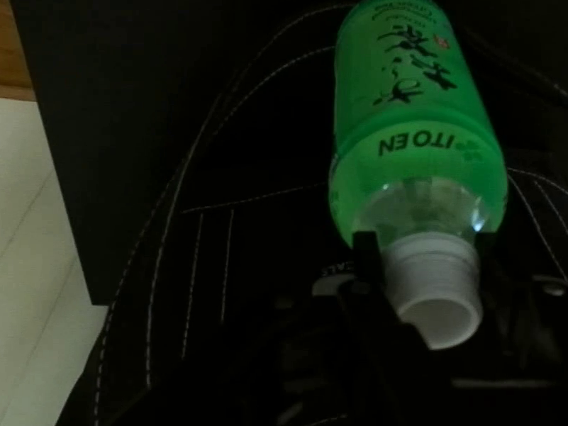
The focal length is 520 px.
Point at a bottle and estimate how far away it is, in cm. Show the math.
Pixel: (418, 181)
Opposite edges: (332, 165), (506, 173)
Apparent span = sqrt((506 - 332)**2 + (173 - 165)**2) = 174 px
Physical span ~ 6.2 cm
Depth = focal length * physical span / apparent span = 520 * 6.2 / 174 = 18.5 cm
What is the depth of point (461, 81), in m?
0.201
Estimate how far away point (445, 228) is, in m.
0.167
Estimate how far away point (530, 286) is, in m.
0.129
